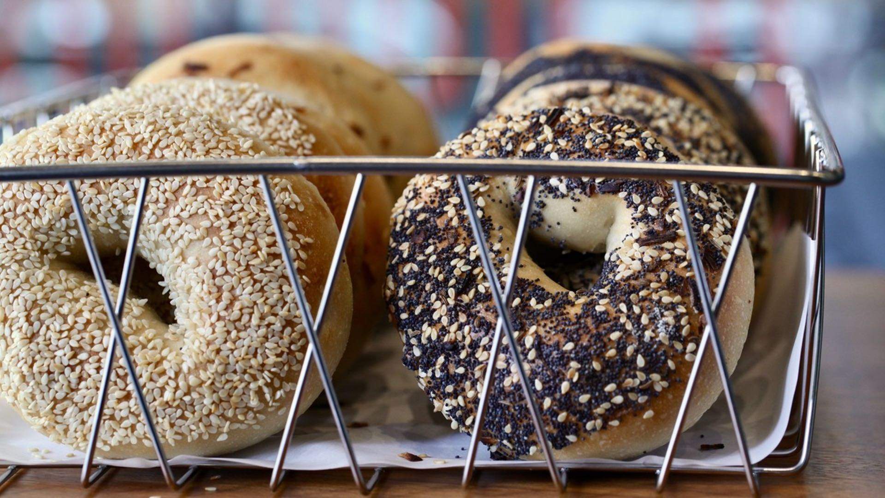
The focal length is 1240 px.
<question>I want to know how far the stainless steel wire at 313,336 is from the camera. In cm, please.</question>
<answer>I'd say 33cm.</answer>
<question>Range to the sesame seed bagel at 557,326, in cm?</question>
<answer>About 35cm from the camera.</answer>
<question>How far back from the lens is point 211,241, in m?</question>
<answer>Point 211,241 sits about 0.36m away.</answer>
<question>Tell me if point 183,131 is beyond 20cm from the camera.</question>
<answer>Yep.</answer>
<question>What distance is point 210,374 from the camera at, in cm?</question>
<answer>Estimated at 35cm.</answer>
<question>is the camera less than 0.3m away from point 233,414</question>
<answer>Nope.</answer>
